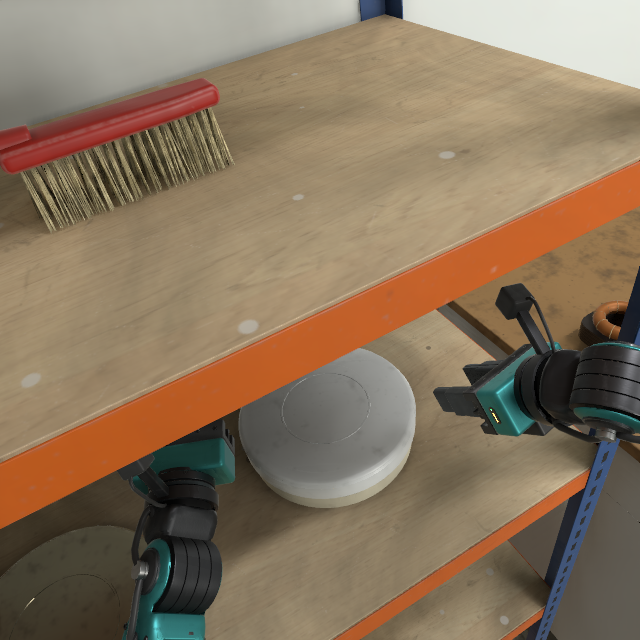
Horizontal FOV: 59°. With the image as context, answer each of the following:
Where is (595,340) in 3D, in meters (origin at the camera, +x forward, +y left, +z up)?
(0.843, -0.411, -0.031)

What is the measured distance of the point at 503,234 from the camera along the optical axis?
1.144ft

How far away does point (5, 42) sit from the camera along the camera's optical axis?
1.780 feet

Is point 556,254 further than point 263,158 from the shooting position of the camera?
Yes

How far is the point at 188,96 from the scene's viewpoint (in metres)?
0.415

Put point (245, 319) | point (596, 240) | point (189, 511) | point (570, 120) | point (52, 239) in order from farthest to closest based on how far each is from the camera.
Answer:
point (596, 240) → point (189, 511) → point (570, 120) → point (52, 239) → point (245, 319)

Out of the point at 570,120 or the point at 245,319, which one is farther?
the point at 570,120

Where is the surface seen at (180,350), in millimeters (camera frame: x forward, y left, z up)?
(299, 74, -16)

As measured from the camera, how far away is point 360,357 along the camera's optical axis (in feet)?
2.558

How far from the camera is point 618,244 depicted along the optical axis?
41.81 inches

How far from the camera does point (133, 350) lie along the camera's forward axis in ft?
0.997

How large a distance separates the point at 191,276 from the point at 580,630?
46.69 inches

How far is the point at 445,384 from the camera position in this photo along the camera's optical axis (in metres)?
0.801

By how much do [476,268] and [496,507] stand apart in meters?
0.407

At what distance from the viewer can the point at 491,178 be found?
0.384 m

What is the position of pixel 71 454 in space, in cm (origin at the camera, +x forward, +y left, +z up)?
(27.8, 12.2, -6.6)

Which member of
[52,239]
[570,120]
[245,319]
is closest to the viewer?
[245,319]

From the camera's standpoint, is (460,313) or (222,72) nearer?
(222,72)

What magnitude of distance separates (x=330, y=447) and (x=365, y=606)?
17.4 cm

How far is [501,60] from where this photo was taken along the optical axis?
1.771 ft

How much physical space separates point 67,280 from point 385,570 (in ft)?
1.510

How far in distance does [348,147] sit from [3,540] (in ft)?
2.129

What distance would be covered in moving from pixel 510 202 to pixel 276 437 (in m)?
0.441
